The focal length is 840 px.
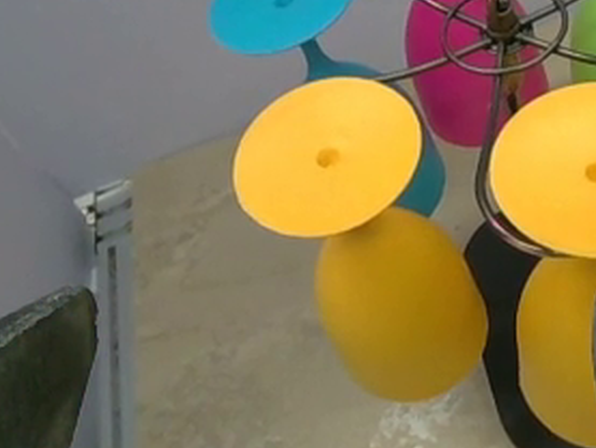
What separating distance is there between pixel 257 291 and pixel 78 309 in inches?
22.91

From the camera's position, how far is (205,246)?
0.774 m

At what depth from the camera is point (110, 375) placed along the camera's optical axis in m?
0.754

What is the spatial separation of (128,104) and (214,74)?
8.6 centimetres

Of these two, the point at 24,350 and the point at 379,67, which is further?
the point at 379,67

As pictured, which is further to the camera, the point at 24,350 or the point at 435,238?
the point at 435,238

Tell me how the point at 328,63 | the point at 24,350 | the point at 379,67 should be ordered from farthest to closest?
the point at 379,67 > the point at 328,63 > the point at 24,350

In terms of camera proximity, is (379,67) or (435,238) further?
(379,67)

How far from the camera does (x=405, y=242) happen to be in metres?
0.376

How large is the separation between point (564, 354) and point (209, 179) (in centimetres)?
52.8

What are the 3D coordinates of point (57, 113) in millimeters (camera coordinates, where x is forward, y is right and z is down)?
(793, -220, -103)

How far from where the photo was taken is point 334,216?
30.8cm

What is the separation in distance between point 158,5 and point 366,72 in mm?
335

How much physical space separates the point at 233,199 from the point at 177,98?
110 millimetres

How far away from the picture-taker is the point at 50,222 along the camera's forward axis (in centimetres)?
81.8

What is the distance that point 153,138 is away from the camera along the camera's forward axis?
836mm

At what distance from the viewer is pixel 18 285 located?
2.385 feet

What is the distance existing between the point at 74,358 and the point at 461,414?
1.633 feet

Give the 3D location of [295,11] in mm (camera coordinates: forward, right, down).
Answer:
(381, -1, -97)

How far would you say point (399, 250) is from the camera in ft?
1.231

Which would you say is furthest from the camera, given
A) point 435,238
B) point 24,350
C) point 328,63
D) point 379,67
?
point 379,67

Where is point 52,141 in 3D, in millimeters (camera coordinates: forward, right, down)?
(818, -231, -80)

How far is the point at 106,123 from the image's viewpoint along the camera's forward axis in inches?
31.95
